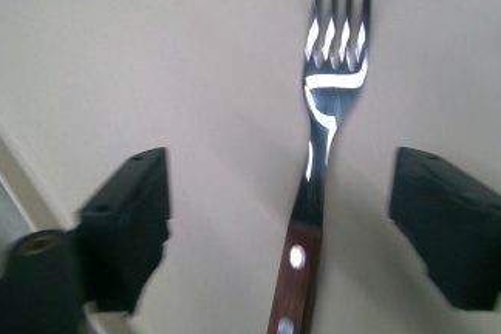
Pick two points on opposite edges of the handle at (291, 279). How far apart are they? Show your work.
Physical size: about 1.4 cm
Opposite edges: (278, 277), (315, 283)
Size in pixels = sqrt((315 - 278)^2 + (283 - 277)^2) = 37 px
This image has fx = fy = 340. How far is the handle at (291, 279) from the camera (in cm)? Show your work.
Depth = focal length * physical size / size in pixels = 340 * 1.4 / 37 = 12.9 cm
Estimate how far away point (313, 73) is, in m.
0.137
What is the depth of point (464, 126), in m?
0.119
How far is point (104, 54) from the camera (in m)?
0.172
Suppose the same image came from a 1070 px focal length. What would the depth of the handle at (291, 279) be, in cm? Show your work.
Depth = focal length * physical size / size in pixels = 1070 * 1.4 / 37 = 40.5 cm
